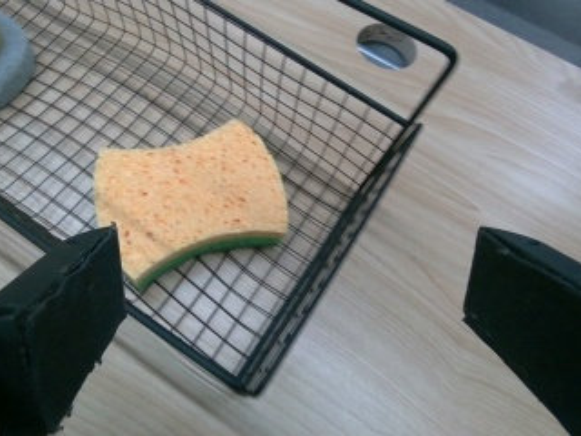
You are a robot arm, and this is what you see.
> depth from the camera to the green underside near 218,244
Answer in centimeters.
21.2 centimeters
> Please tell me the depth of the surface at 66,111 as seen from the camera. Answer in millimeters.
246 millimeters
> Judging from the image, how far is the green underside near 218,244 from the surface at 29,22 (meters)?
0.222 meters
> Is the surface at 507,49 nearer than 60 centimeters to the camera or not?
yes
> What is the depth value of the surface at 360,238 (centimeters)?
24.7 centimeters
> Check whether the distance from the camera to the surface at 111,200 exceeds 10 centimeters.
yes
